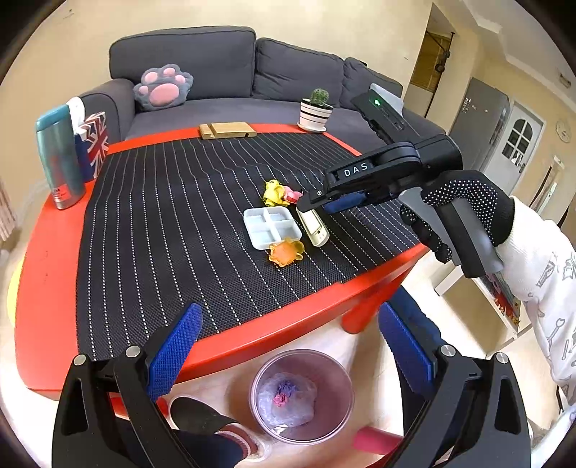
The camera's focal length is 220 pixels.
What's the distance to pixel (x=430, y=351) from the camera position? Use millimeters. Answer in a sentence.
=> The depth is 65mm.
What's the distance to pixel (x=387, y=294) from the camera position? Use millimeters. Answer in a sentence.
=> The depth is 544mm.
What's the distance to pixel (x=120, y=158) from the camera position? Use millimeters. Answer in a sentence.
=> The depth is 323mm.
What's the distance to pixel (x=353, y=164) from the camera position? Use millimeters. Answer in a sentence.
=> The depth is 170mm.
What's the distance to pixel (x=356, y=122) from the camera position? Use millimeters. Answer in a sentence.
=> The depth is 1009mm.
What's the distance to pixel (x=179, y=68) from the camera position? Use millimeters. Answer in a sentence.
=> The depth is 685mm.
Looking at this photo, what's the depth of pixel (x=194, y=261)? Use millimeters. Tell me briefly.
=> Around 208mm.
